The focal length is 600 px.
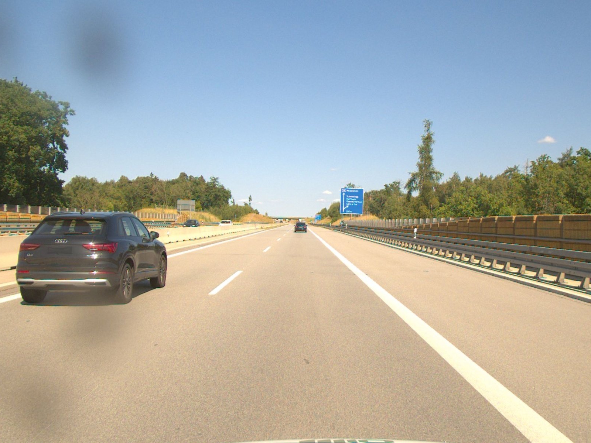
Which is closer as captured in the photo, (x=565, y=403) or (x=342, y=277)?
(x=565, y=403)

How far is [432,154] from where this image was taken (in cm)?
6610

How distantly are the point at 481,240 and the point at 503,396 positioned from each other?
21390mm

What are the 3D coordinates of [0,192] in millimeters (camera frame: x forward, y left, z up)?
(55812, 27164, 2526)

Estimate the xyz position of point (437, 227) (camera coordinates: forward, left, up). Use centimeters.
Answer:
(3428, -819, -36)

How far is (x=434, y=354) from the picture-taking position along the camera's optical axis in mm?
6860

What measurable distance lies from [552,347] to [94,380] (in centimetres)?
529

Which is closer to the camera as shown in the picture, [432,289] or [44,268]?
[44,268]

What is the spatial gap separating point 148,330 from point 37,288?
1505 mm

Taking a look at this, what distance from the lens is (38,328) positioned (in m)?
8.34

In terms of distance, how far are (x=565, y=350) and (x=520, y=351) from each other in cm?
54

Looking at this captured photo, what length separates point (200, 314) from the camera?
9649 millimetres

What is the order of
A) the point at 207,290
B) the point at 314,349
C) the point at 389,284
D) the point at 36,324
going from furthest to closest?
the point at 389,284 > the point at 207,290 > the point at 36,324 > the point at 314,349

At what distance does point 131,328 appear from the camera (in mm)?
8334

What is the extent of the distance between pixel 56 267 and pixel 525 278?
1212 centimetres

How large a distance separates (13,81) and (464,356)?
74.6 metres

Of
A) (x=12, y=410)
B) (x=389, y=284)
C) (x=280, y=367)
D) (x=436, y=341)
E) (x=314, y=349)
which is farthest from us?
(x=389, y=284)

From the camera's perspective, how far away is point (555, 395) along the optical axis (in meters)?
5.23

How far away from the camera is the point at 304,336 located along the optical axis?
791cm

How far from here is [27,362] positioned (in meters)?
6.42

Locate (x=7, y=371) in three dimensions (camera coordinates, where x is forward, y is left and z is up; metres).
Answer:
(6.01, 2.85, -1.41)

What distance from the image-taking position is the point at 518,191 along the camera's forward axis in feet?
248
